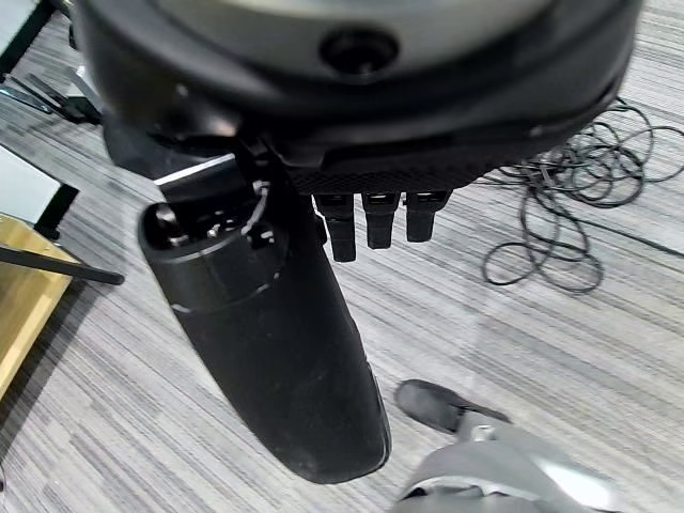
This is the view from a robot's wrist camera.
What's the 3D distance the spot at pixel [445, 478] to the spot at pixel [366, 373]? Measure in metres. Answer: Roughly 0.145 metres.
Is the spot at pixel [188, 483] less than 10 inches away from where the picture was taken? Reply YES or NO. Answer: NO
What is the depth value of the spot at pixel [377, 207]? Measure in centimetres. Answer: About 11.9 centimetres.
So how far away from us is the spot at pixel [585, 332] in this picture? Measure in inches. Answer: Somewhere near 21.0 inches.
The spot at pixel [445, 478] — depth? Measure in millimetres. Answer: 192 millimetres or so.
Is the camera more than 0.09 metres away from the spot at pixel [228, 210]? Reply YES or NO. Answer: NO
